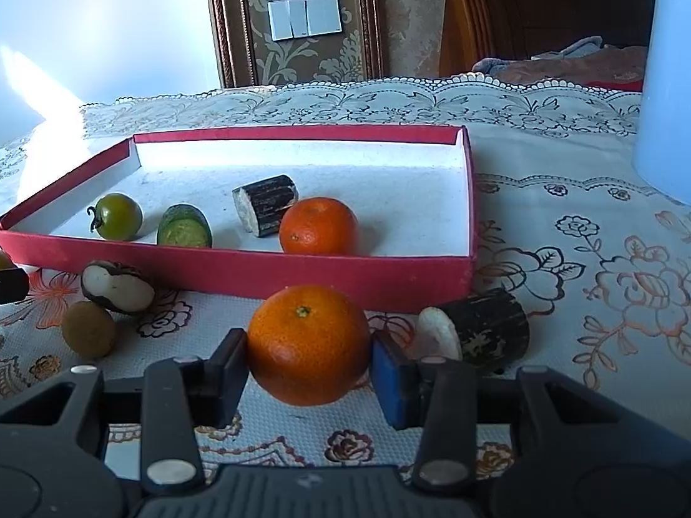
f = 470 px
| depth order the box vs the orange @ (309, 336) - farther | box |
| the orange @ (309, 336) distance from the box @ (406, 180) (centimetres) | 24 |
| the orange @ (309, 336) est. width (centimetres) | 4 |
